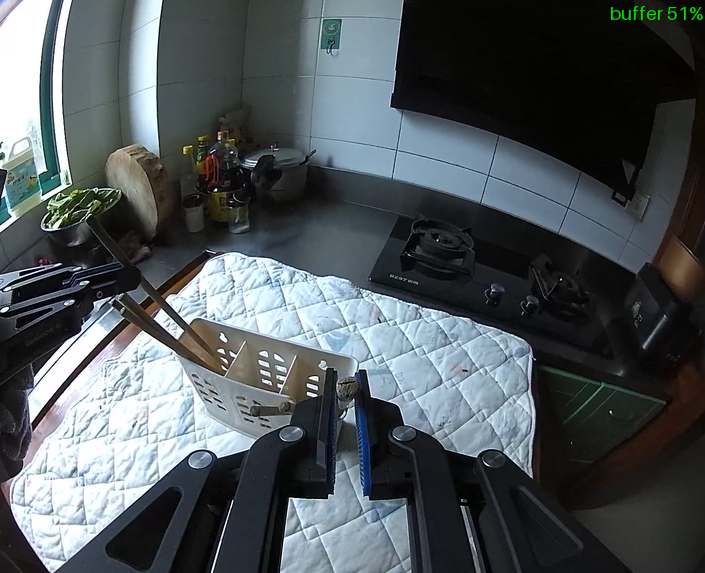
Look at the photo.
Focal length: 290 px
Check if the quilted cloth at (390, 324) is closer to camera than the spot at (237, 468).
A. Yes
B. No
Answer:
B
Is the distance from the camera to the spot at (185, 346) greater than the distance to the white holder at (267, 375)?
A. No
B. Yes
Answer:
A
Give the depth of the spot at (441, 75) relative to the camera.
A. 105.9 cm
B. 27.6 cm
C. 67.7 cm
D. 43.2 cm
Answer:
C
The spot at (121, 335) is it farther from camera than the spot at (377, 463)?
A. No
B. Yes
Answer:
B
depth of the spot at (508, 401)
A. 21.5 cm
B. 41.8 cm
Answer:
B
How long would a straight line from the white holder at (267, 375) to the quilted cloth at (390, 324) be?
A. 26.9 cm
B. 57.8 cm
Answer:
A
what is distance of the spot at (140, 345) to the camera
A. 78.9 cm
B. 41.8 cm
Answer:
B
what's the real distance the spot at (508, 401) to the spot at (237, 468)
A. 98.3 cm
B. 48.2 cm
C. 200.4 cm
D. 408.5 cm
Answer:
B
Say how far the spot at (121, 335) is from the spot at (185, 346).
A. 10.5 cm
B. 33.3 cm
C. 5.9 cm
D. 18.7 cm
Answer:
B
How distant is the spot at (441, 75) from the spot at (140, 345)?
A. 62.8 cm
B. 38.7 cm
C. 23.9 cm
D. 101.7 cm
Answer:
D
